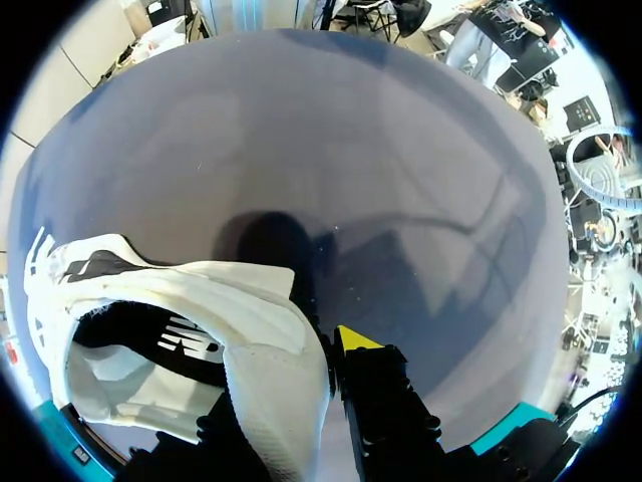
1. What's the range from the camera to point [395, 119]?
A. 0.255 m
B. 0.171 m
B.
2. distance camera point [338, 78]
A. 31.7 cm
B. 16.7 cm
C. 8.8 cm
B.
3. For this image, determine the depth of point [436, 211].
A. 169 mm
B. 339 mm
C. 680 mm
A.
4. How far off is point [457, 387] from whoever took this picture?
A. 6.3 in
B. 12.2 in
A.
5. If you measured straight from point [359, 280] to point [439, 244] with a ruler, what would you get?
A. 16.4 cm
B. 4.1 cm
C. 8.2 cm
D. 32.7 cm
C.
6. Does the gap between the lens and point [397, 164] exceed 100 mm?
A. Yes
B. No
A.
